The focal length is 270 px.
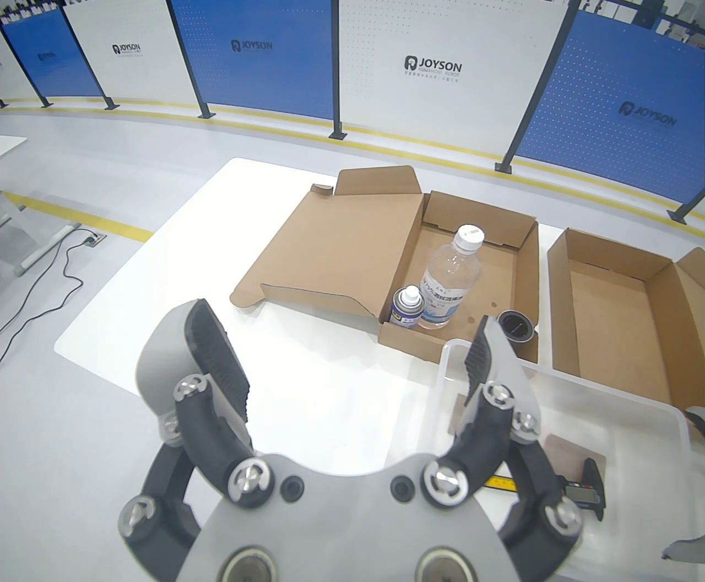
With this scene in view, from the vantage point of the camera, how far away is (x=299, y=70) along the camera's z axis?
2093 mm

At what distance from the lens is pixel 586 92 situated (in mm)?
1562

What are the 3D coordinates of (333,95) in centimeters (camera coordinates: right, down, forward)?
(-11.7, -173.6, 215.3)

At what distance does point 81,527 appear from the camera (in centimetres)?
81.8

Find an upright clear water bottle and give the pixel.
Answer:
(448, 281)

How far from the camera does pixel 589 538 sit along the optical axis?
0.921 feet

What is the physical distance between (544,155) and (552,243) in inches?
82.18

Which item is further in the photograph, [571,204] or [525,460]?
[571,204]

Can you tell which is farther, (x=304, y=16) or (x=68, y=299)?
(x=304, y=16)

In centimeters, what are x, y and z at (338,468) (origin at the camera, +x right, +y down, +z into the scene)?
(-1.1, 21.1, 33.0)

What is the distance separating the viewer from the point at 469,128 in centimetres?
202.8

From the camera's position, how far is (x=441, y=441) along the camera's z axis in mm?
347

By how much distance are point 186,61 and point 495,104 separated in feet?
9.101

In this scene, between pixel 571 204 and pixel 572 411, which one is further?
pixel 571 204

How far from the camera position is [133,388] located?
38.2cm

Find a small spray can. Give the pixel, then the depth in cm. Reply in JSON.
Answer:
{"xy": [407, 310], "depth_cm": 34.3}

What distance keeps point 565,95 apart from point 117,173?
343.3 cm

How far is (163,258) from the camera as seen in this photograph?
0.518 metres

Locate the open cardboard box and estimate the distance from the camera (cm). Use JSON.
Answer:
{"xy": [330, 242], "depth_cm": 49.6}

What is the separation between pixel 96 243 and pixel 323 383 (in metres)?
2.093
